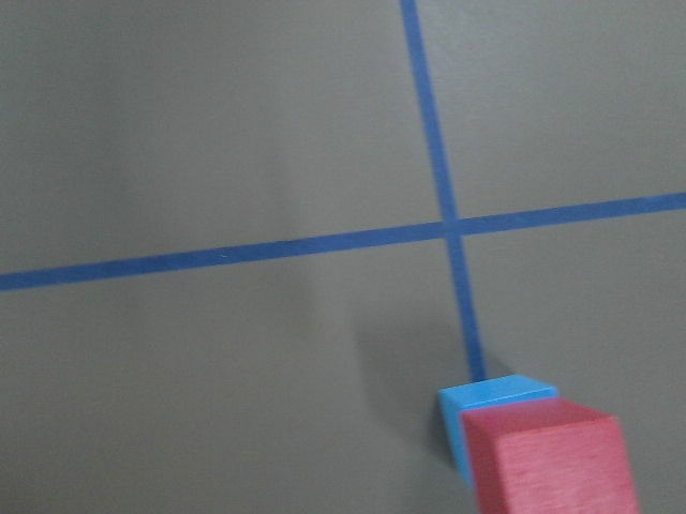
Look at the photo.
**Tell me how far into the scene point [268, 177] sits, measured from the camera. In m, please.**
0.316 m

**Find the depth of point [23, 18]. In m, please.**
0.320 m

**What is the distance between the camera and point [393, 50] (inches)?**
12.8 in

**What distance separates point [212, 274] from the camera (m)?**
0.310 m

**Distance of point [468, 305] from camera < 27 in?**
yes

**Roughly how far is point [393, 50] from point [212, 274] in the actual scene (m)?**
0.186 m

